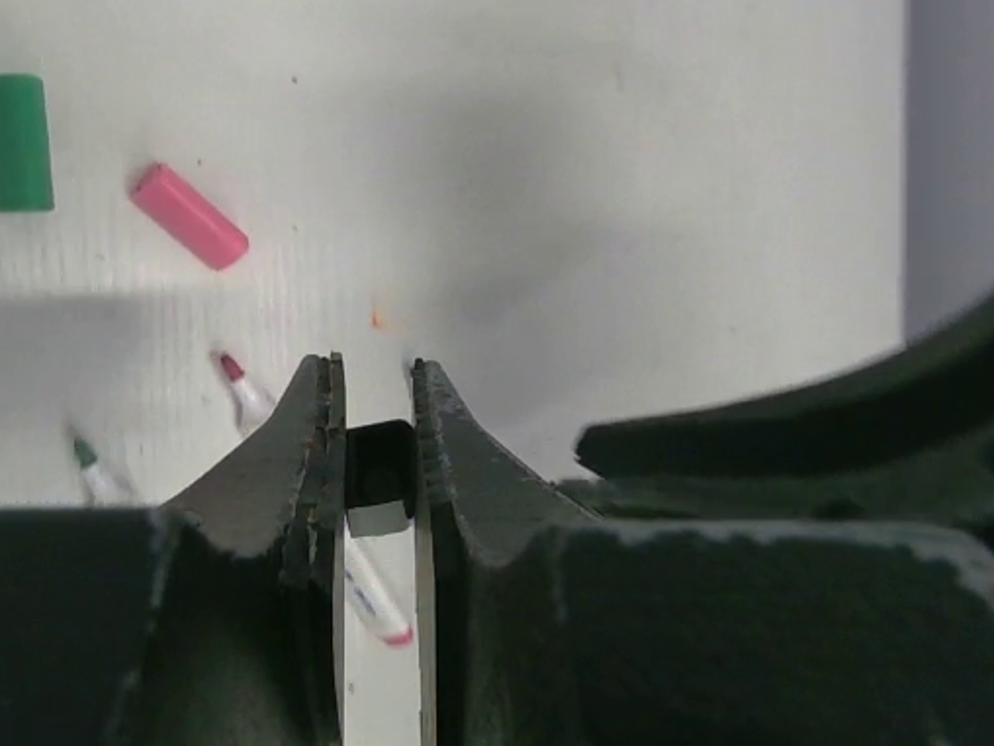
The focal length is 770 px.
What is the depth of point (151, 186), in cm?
19.0
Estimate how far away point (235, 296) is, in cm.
21.1
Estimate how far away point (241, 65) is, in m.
0.209
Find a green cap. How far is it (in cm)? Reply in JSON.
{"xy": [18, 139], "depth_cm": 17.0}
